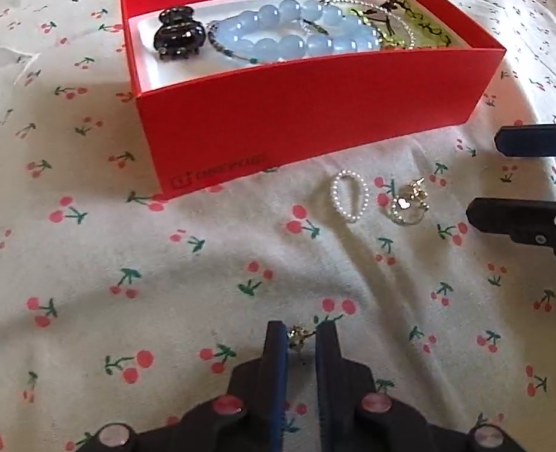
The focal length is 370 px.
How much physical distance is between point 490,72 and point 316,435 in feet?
0.628

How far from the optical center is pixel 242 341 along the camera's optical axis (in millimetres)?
128

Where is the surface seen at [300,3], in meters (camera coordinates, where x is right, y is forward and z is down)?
(0.011, 0.176, -0.123)

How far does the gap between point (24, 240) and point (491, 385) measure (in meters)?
0.196

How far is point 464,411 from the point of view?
4.49 inches

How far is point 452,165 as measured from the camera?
0.177 metres

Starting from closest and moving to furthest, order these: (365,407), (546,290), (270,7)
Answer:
(365,407), (546,290), (270,7)

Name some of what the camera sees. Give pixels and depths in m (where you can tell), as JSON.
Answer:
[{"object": "blue bead bracelet", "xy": [290, 39]}, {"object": "small pearl ring", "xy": [350, 195]}, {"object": "black hair clip", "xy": [178, 34], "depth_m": 0.140}, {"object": "gold ring", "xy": [406, 208]}, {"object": "red box", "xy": [315, 106], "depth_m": 0.141}, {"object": "small gold earring", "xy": [298, 335], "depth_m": 0.131}]

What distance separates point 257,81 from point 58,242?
9.4 centimetres

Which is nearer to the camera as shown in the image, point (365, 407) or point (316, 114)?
point (365, 407)

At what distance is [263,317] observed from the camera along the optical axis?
13.3 cm

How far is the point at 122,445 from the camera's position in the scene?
6.2 cm

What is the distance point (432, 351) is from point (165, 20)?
0.585ft

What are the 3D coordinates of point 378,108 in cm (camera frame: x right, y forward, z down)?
(4.5, 15.6, -5.4)

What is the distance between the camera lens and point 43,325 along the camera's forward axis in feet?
0.371

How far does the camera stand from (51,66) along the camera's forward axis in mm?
180

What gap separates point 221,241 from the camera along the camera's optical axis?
142 mm
